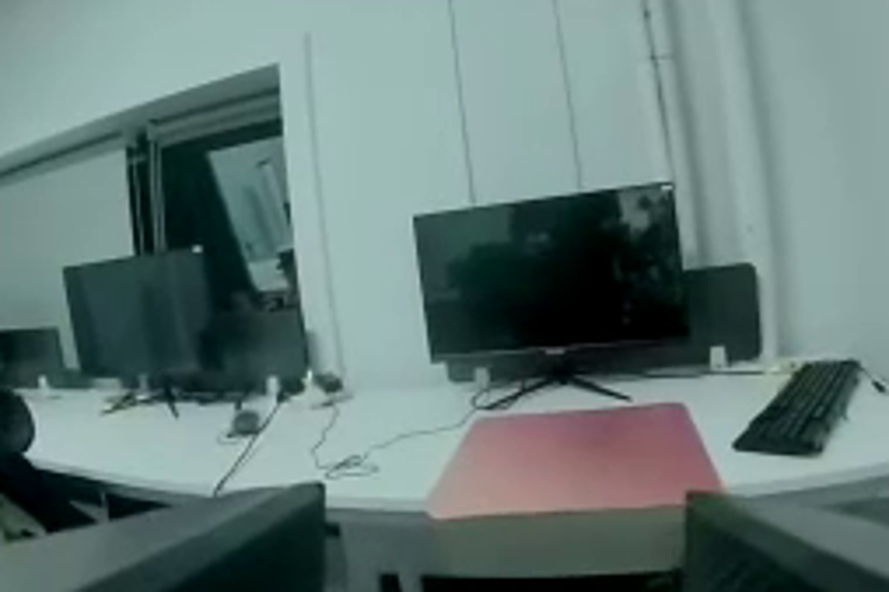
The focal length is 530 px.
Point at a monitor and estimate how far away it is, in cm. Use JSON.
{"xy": [572, 271], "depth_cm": 121.5}
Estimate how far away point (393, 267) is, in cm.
153.8
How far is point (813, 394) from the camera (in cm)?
90.1
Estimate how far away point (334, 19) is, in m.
1.563
